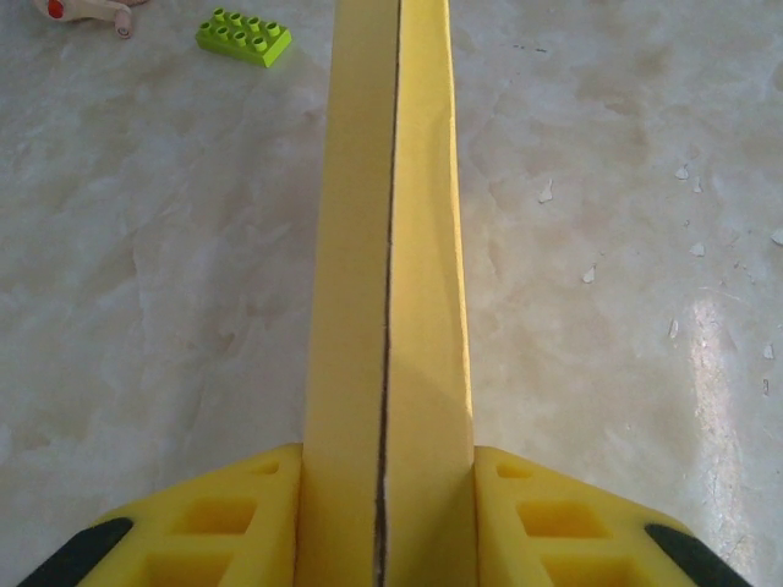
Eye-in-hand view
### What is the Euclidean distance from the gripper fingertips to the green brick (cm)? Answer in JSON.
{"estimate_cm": 33.3}

